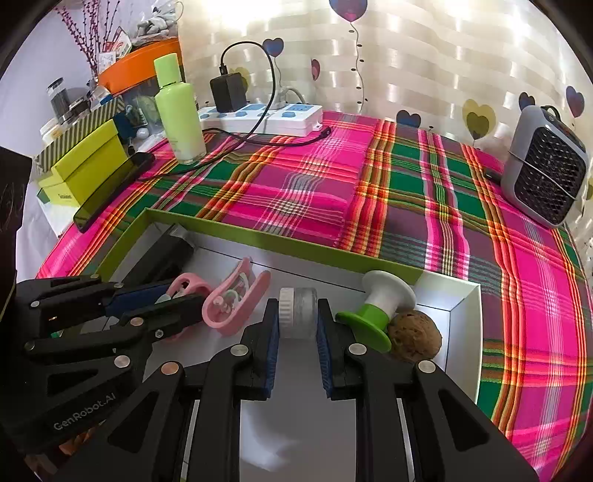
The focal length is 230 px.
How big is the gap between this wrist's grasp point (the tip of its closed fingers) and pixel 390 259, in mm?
76

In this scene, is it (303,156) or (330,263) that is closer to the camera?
(330,263)

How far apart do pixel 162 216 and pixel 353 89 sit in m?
0.366

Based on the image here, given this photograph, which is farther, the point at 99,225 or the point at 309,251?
the point at 99,225

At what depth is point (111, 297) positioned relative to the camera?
101mm

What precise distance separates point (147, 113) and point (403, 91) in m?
0.515

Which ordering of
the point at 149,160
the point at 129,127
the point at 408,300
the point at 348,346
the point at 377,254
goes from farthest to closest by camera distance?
the point at 129,127 > the point at 149,160 > the point at 377,254 > the point at 408,300 > the point at 348,346

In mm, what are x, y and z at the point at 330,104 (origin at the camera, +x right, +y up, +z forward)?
(65, 266, 357)

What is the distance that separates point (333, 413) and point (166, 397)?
3.29 inches

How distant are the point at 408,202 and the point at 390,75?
26.1 centimetres

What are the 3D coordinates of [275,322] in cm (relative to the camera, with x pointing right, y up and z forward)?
(-0.9, -3.3, 9.9)

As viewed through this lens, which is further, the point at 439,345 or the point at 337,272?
the point at 337,272

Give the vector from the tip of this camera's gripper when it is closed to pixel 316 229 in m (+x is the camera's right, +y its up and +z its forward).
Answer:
(0.016, 0.052, 0.044)

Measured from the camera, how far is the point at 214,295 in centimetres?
12.4

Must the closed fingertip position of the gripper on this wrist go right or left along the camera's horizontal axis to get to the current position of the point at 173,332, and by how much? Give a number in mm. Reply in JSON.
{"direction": "left", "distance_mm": 64}

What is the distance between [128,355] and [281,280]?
10.2cm

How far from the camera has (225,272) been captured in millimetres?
153

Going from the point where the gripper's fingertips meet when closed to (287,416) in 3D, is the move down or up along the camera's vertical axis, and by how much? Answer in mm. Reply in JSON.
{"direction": "down", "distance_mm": 51}

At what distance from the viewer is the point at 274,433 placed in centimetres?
9.0

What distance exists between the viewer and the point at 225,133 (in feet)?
1.023

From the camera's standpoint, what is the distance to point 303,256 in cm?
12.9

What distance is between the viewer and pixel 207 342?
124 millimetres

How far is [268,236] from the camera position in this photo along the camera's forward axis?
127mm

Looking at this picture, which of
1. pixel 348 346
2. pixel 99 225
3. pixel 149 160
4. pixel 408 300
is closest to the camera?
pixel 348 346

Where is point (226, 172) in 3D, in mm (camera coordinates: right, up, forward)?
(-76, 86, 237)

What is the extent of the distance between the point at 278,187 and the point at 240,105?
8.86 inches

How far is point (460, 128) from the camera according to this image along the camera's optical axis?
286mm
